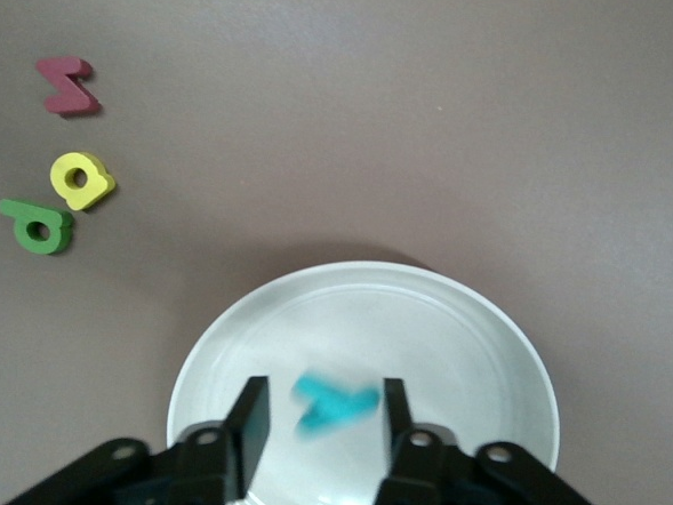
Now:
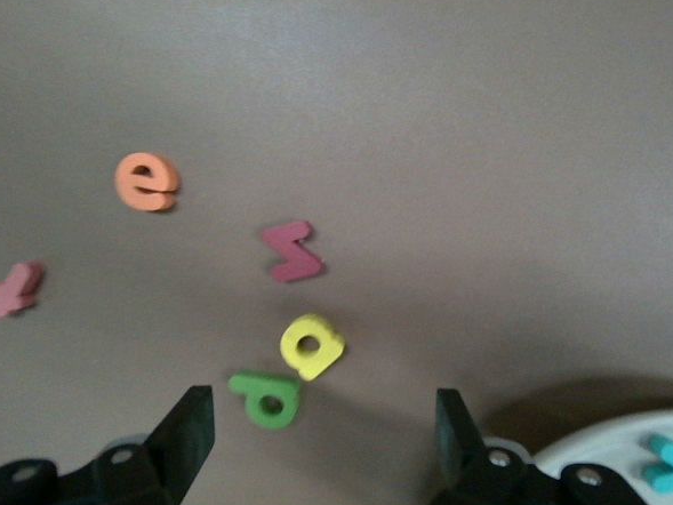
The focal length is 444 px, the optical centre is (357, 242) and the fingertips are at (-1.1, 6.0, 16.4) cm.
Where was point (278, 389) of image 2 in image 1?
[45, 215]
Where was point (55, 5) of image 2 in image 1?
out of view
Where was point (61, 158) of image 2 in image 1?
out of view
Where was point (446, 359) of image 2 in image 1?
[206, 206]
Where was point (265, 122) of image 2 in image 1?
out of view
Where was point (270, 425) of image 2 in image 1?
[37, 250]
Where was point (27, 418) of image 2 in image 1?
out of view
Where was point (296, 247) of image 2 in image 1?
[70, 82]
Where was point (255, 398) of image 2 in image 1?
[23, 222]
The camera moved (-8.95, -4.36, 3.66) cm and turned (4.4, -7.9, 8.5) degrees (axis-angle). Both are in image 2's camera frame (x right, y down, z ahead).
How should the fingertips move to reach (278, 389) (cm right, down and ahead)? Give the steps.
Match in image 1: (45, 215)
Lens distortion: small
Without the rotation = (45, 215) rotated by (-4.4, 7.9, -8.5) degrees = (130, 288)
Disparity in x = 130 - 278 = -148 px
Pixels from centre = 130 - 357 = -227 px
Depth = (focal length * move right - pixels from centre * move ahead) / disparity = (444 * (-8.95) - (-227) * 3.66) / (-148) = (-3973.8 - (-830.82)) / (-148) = -3142.98 / (-148) = 21.2 cm
Right of the camera = (x - centre x) * depth / focal length = (278 - 357) * 21.2 / 444 = -3.8 cm
Down from the camera = (y - centre y) * depth / focal length = (389 - 242) * 21.2 / 444 = 7.0 cm
Offset = (right, down, depth) - fingertips = (-3.8, 7.0, 21.2) - (-1.1, 6.0, 16.4) = (-2.7, 1.0, 4.8) cm
Would closing now pinch that exact spot? no
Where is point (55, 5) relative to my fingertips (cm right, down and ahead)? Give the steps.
Match in image 1: out of view, so can't triangulate
Depth by eye: about 19.9 cm
Right of the camera: about -13.7 cm
Down from the camera: about -10.8 cm
Offset = (right, down, depth) - fingertips = (-13.7, -10.8, 19.9) - (-1.1, 6.0, 16.4) = (-12.6, -16.8, 3.5) cm
Would closing now pinch that exact spot? no
